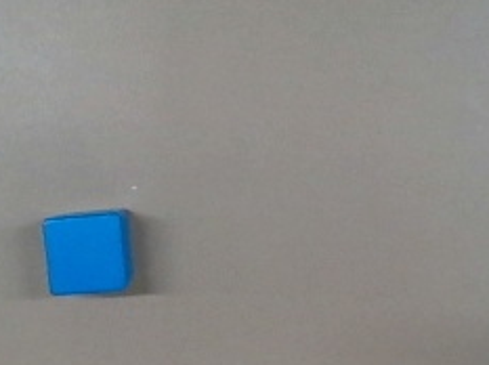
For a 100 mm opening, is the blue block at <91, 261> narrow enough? yes
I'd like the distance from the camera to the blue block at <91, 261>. 516 mm
